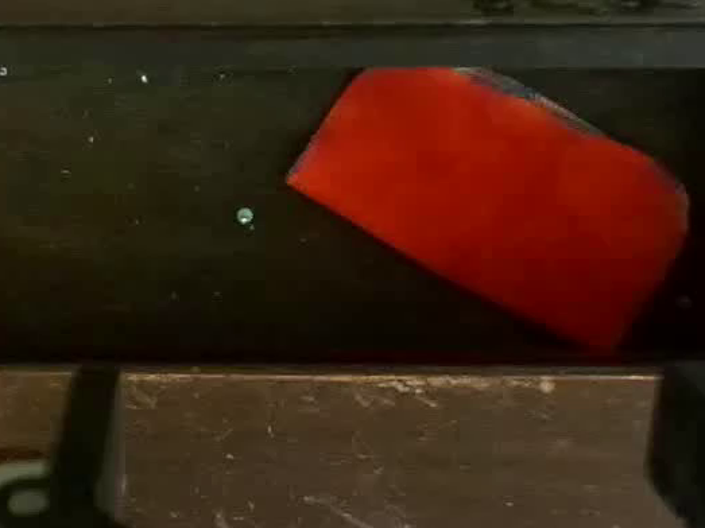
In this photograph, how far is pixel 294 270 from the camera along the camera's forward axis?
1.781ft

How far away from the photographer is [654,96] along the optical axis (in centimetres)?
51.4

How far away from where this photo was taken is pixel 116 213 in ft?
1.719

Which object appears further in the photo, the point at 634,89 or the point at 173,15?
the point at 634,89

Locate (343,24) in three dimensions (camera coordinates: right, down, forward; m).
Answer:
(-0.005, -0.102, 0.428)

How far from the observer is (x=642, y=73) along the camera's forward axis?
50.9 centimetres

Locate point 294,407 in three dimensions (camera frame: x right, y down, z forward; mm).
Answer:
(-26, 62, 429)

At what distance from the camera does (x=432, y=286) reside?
0.552 m

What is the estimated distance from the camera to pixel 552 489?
0.459m

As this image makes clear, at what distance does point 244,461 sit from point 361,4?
21.5cm

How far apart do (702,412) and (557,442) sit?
0.302 m

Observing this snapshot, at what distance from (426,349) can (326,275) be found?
0.071 metres

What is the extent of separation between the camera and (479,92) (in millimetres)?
502

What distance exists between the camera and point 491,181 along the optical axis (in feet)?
1.712

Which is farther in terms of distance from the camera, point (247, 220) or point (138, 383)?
point (247, 220)

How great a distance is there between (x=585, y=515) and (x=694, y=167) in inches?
7.27

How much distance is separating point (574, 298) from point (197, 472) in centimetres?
23.1

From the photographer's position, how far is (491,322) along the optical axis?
1.839 feet

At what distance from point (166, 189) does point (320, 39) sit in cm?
13.9

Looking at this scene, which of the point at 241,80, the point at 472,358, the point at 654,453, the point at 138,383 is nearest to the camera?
the point at 654,453

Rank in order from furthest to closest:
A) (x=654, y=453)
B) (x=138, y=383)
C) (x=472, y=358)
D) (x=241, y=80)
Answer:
(x=241, y=80) → (x=472, y=358) → (x=138, y=383) → (x=654, y=453)

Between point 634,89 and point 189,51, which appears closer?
point 189,51

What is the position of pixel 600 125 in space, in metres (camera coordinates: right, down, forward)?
(0.121, -0.069, 0.519)
